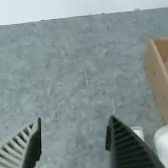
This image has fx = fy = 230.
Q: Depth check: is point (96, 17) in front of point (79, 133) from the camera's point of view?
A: no
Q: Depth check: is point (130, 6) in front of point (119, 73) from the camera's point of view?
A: no
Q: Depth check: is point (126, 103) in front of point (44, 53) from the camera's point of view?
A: yes
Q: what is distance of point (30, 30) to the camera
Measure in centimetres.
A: 42.5
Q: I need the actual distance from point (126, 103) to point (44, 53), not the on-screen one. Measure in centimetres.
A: 16.0
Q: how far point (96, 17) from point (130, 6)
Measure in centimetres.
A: 10.4
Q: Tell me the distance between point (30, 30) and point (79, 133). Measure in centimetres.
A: 22.5
